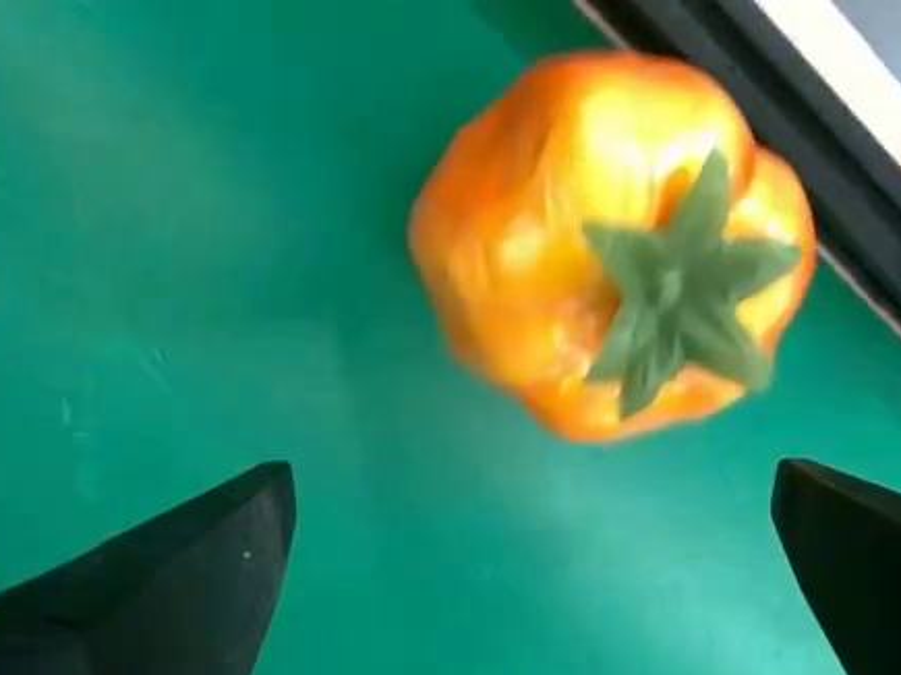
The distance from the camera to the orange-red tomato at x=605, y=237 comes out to 0.12 meters.
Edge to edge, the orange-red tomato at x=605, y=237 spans 0.07 meters.
